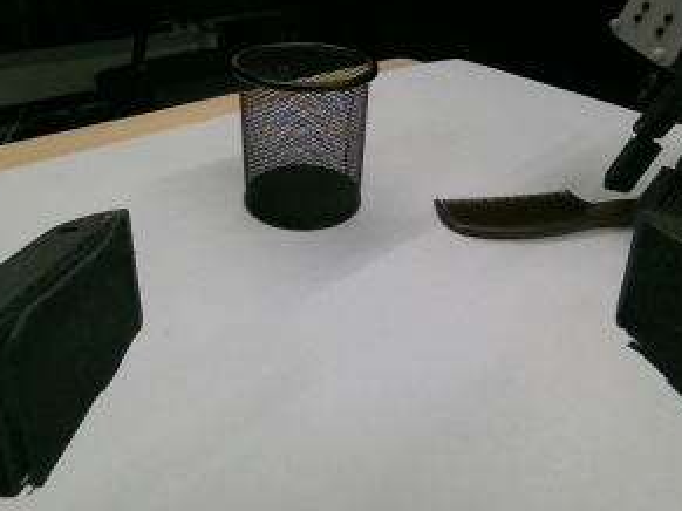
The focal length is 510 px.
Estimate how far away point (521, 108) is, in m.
0.55
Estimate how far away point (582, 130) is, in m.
0.51
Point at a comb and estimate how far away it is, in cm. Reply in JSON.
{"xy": [542, 214], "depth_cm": 35.5}
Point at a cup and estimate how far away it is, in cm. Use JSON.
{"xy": [294, 144], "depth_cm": 30.2}
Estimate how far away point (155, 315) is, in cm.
26.5
